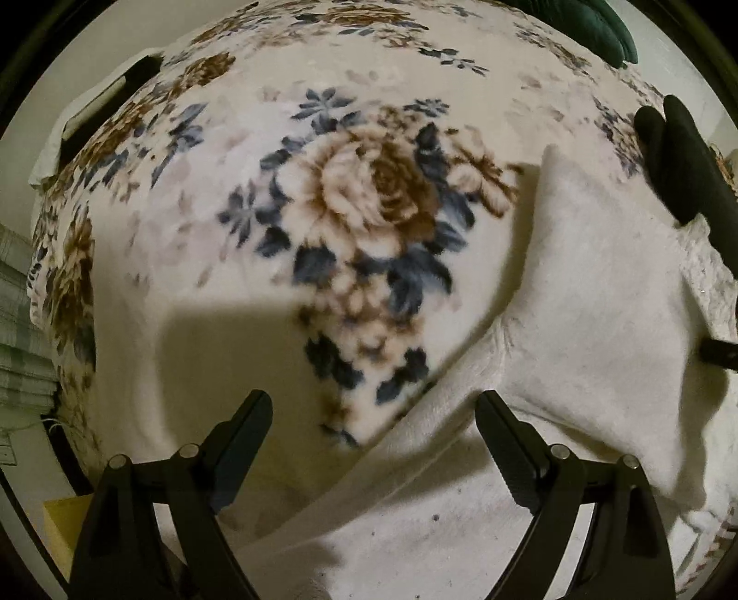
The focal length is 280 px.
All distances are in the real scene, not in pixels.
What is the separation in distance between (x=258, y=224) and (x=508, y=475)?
178mm

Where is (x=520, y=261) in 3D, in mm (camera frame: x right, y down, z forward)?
(86, -31, 145)

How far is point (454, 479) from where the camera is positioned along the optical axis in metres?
0.118

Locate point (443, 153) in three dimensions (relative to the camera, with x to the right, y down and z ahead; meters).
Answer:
(0.049, -0.109, 0.164)

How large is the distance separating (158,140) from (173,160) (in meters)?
0.059

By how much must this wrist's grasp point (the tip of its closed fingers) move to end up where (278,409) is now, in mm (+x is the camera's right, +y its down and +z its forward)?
(-48, 14, 6)

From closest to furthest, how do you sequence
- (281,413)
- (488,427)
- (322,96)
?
(488,427)
(281,413)
(322,96)

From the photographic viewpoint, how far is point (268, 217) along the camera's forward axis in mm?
158

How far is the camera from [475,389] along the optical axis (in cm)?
11.7

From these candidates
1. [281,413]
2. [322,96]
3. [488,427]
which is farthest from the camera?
[322,96]

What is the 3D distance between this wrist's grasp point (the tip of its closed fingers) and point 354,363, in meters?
0.016

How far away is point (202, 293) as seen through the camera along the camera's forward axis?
0.490ft

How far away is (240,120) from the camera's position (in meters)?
0.170

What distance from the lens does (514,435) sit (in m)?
0.078

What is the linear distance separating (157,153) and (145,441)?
0.240 metres

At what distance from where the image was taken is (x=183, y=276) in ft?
0.492

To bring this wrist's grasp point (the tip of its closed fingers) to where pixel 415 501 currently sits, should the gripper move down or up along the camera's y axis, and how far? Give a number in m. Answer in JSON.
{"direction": "down", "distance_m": 0.057}

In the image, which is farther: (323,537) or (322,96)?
(322,96)

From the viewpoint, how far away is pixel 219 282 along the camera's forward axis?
15.0 centimetres

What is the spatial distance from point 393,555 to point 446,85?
0.344m

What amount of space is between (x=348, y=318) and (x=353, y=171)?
9.6 centimetres

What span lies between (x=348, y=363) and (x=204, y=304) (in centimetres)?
9.4

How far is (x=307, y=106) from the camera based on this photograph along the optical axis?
6.86 inches

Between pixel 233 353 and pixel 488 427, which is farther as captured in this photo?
pixel 233 353

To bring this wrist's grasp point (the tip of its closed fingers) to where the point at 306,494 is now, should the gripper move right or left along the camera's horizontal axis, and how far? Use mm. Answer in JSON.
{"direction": "left", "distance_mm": 34}

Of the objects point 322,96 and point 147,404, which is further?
point 322,96

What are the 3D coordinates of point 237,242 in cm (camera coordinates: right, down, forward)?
(-8.1, -4.4, 15.4)
